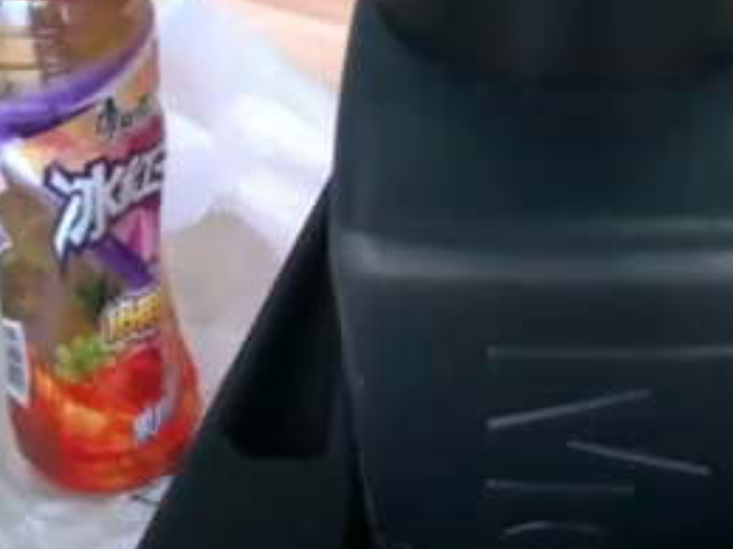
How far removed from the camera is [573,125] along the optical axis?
6.1cm

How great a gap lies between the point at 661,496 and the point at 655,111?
0.097 feet

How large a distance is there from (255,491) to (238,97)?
0.283 meters

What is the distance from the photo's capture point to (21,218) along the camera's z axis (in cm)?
27.4

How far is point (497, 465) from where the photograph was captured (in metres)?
0.068

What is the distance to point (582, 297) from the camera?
56mm

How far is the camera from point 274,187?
1.184 feet

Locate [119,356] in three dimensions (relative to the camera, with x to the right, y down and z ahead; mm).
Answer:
(-77, 26, 308)

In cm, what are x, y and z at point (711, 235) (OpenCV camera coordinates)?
(2.1, -0.2, 5.4)

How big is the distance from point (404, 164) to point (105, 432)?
0.276m

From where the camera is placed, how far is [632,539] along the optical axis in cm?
7.3

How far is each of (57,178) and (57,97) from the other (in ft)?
0.079

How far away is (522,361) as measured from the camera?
0.060m

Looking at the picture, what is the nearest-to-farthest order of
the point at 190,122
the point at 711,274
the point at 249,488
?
the point at 711,274 → the point at 249,488 → the point at 190,122

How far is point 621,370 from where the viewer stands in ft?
0.198

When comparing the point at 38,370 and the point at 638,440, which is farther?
the point at 38,370

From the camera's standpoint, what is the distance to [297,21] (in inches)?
21.42

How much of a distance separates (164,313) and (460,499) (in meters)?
0.254

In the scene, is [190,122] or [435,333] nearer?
[435,333]

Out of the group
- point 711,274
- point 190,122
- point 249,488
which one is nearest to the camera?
point 711,274

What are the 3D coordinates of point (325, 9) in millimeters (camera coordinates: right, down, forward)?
(-22, -153, 532)

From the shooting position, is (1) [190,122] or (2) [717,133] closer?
(2) [717,133]

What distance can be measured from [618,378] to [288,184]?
305 millimetres
